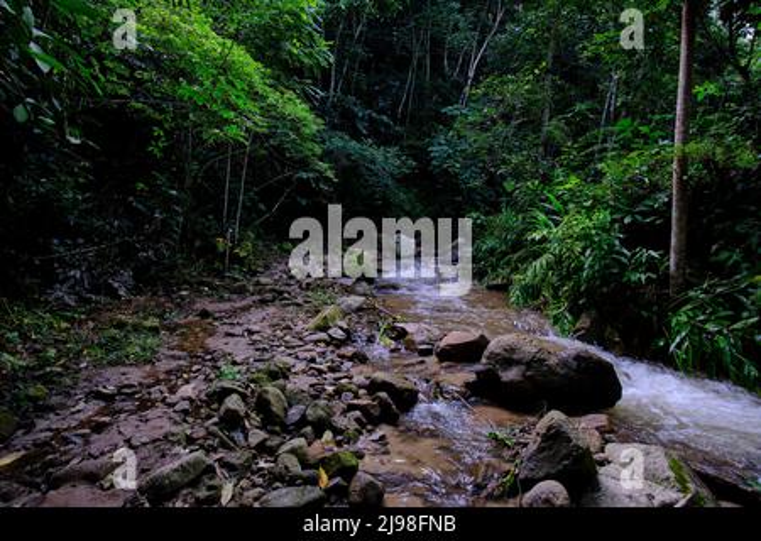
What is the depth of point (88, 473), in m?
2.239
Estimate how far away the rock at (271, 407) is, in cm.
292.8
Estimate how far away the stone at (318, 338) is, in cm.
471.9
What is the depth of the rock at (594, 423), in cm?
325.4
